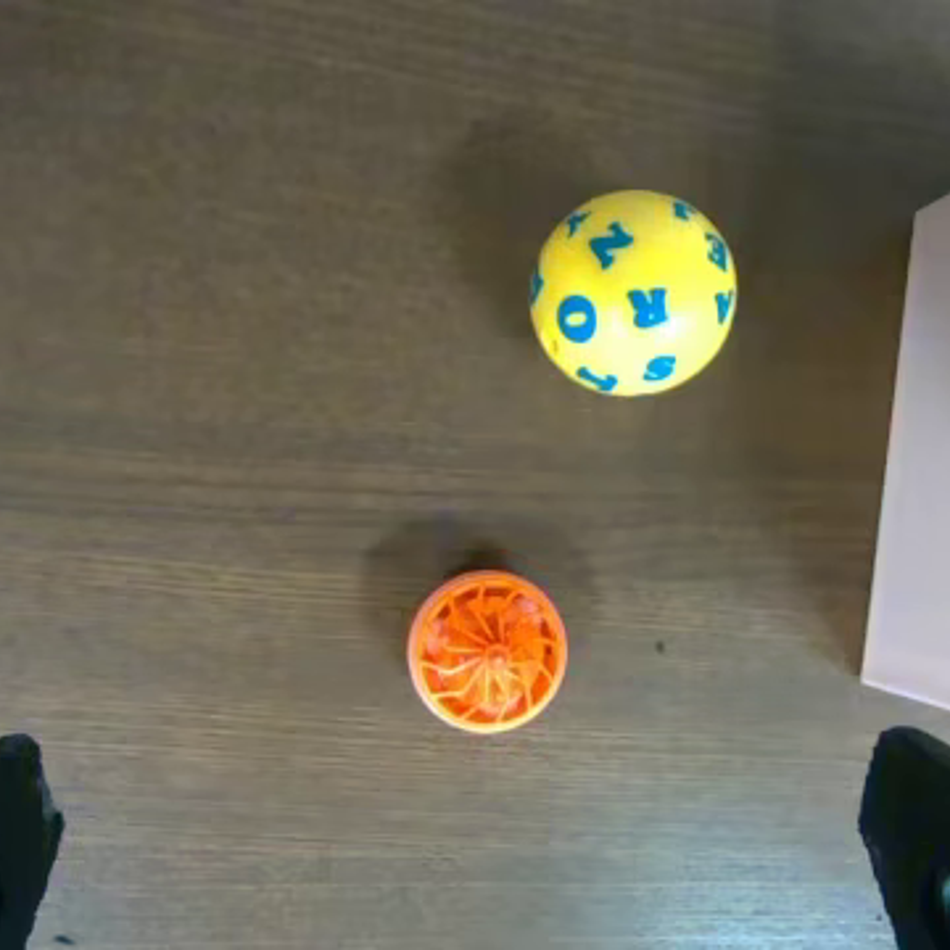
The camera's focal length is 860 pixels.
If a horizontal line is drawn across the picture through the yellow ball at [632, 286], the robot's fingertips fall below it.
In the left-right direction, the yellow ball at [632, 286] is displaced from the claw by 4.9 cm to the right.
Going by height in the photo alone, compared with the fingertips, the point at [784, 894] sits lower.
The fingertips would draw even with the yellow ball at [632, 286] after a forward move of 18.0 cm.
